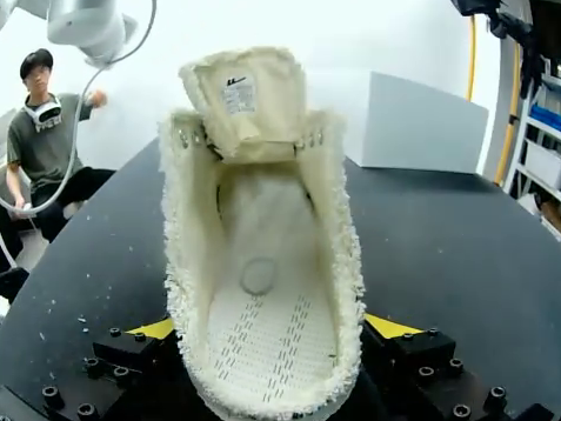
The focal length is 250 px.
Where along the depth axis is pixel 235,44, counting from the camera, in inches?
~47.4 inches
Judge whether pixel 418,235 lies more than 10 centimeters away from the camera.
Yes
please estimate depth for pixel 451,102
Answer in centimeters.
~30.9 centimeters
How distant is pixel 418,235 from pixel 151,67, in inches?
~63.1 inches
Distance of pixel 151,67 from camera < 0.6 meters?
No
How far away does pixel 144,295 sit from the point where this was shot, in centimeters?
~13.4 centimeters
